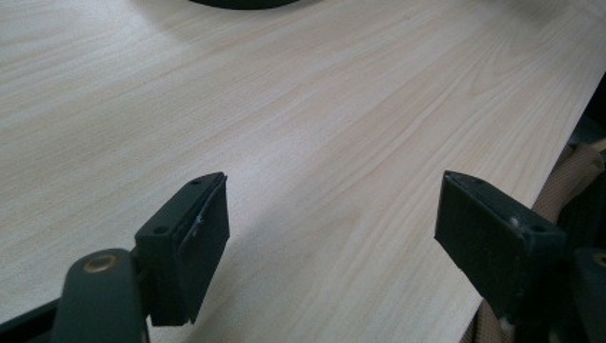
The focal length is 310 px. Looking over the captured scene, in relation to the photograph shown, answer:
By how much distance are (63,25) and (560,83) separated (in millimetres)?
357

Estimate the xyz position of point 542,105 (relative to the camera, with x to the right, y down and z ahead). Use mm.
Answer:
(185, -52, 238)

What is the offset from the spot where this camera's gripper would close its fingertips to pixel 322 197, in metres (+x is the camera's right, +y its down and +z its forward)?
(0.000, 0.005, 0.039)

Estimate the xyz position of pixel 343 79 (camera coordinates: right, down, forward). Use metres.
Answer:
(0.025, -0.058, 0.195)

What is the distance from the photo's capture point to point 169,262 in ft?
0.21

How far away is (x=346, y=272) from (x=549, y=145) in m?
0.18

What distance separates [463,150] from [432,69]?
0.07 m

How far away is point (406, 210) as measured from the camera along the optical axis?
0.16 meters

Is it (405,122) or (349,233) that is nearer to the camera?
(349,233)

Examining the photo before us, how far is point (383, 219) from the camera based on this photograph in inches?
6.13

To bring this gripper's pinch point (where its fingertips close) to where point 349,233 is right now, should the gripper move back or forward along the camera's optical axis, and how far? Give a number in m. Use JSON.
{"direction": "forward", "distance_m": 0.034}

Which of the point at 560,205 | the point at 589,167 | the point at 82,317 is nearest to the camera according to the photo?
the point at 82,317

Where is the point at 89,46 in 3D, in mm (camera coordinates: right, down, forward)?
(-110, -65, 158)

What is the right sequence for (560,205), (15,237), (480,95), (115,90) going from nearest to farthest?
(15,237), (115,90), (480,95), (560,205)

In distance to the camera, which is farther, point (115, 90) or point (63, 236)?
point (115, 90)

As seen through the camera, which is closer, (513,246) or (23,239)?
(513,246)

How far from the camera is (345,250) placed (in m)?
0.14

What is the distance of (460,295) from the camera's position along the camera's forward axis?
0.15 metres

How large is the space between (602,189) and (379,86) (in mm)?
233

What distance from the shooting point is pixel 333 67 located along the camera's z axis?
0.20 metres

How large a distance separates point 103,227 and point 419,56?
22.2cm

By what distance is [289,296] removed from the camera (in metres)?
0.13

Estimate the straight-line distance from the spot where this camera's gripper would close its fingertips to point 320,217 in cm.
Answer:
3.7

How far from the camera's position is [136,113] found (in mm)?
148

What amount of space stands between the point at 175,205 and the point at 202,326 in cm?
6.3

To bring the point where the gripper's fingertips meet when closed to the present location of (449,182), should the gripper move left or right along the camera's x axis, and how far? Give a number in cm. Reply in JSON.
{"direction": "right", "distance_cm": 3.4}

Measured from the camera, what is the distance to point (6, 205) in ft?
0.38
